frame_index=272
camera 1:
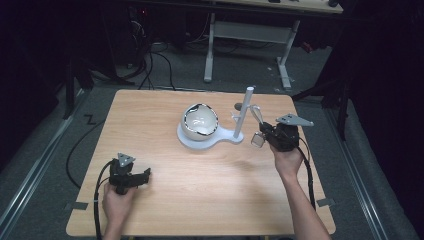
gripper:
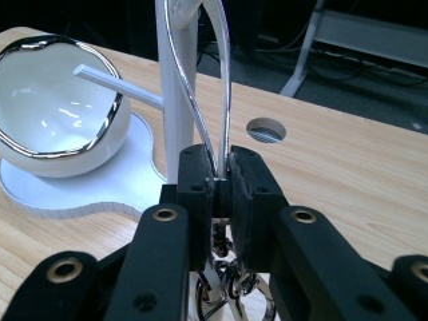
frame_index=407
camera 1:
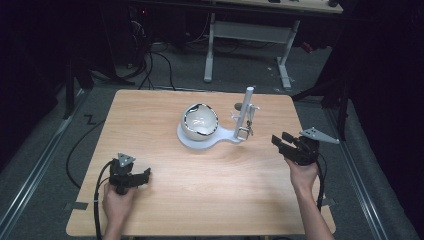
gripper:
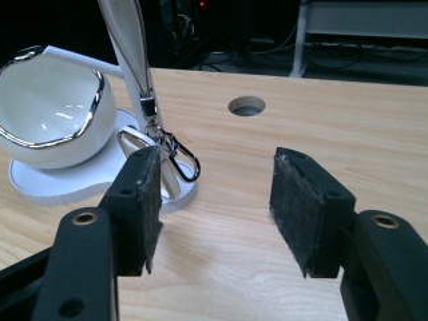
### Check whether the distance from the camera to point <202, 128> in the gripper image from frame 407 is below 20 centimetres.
nope

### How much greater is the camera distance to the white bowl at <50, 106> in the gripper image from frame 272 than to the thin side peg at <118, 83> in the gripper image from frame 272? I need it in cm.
about 14.3 centimetres

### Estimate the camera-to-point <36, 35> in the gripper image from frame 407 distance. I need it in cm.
about 125.4 centimetres

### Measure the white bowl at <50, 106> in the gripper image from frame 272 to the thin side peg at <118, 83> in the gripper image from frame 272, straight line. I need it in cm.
about 18.9 centimetres

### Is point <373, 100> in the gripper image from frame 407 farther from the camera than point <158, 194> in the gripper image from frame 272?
yep

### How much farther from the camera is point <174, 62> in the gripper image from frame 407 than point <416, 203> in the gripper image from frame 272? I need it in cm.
143.0 centimetres

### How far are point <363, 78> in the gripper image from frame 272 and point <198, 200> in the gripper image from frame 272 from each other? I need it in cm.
about 197.4 centimetres

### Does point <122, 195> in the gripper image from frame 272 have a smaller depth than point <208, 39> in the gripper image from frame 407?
yep

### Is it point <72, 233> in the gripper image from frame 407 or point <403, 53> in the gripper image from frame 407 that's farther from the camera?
point <403, 53> in the gripper image from frame 407

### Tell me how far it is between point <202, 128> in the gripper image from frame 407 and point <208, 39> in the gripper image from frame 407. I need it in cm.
about 170.5 centimetres

